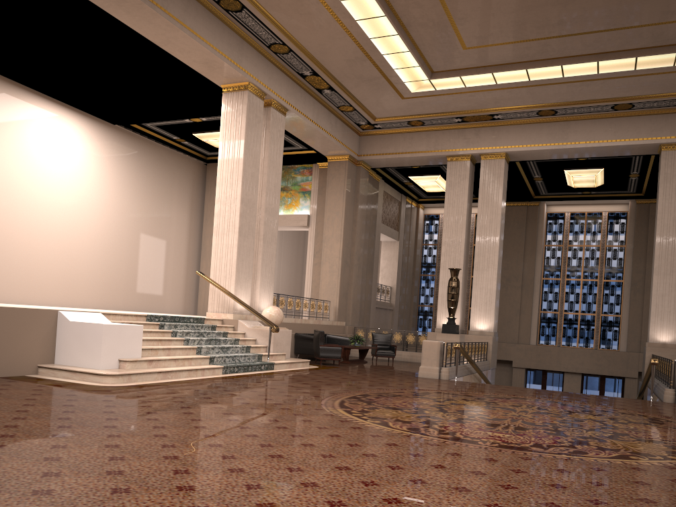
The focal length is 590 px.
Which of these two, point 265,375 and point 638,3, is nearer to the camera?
point 265,375

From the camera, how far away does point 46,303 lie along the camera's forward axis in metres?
15.5

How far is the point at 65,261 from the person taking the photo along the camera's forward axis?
16069mm

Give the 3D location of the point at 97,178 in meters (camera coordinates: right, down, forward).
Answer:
(-6.82, -2.10, 17.14)

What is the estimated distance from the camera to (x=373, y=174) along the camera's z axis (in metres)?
21.0

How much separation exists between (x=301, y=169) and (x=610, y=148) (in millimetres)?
9611

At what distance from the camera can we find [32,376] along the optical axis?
27.1ft

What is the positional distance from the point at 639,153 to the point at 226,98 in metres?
11.4

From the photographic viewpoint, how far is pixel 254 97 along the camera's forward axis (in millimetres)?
14201

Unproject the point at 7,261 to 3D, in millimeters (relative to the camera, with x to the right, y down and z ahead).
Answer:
(-8052, 212, 14525)

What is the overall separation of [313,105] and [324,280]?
5.33 m

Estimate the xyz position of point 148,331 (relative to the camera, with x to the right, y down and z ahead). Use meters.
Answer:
(-3.34, 1.37, 10.36)

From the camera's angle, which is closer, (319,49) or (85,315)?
(85,315)

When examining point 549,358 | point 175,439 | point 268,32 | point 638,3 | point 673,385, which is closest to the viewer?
point 175,439

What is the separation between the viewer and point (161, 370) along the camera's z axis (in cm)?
890

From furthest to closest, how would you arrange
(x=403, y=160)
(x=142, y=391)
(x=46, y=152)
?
(x=403, y=160), (x=46, y=152), (x=142, y=391)

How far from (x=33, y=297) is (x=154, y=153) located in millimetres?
6266

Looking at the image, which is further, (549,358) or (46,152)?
(549,358)

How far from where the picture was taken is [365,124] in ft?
62.1

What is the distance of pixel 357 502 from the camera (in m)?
3.38

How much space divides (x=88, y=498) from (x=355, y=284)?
16.4m

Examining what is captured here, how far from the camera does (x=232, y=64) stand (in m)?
13.2

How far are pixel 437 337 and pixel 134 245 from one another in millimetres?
9640
